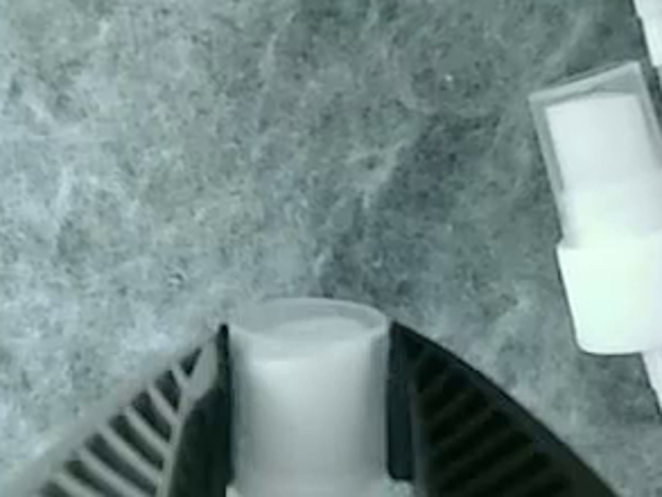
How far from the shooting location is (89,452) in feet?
0.357

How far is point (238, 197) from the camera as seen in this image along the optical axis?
0.161m

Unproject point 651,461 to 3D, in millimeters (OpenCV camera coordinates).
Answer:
(53, 35, 165)

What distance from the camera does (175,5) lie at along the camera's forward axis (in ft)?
0.519

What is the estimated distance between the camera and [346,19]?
0.514 feet

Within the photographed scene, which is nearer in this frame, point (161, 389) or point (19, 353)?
point (161, 389)

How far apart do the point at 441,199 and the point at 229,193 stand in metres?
0.033

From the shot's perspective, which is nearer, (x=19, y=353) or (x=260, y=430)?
(x=260, y=430)

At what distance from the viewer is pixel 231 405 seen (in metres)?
0.129

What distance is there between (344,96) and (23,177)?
5.3 centimetres

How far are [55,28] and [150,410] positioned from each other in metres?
0.072

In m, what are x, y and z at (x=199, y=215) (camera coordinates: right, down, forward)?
(-0.021, -0.005, 0.162)

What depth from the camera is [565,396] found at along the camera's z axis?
16.4cm

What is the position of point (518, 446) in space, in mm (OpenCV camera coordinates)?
(20, 21, 109)

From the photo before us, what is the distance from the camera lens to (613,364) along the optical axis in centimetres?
16.4

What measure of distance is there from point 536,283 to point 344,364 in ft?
0.156

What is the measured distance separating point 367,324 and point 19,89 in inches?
2.80

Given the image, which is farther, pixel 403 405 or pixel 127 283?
pixel 127 283

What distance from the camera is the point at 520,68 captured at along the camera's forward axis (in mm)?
155

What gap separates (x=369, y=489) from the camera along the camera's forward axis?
0.422 feet

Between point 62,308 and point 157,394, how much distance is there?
53 millimetres
